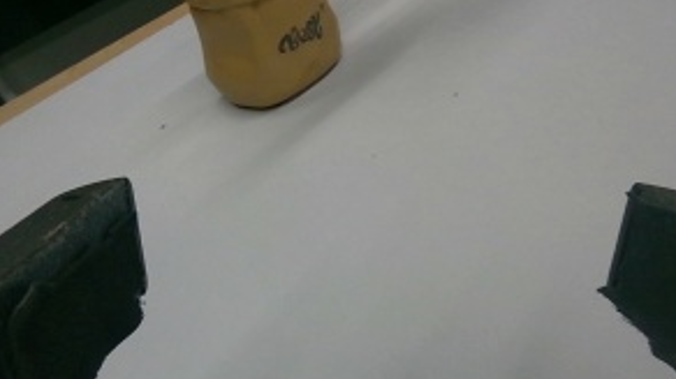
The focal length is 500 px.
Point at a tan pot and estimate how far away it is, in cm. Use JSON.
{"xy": [262, 15], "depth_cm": 25.8}
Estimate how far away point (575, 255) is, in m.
0.173
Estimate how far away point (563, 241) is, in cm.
17.8
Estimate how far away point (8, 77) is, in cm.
143.4
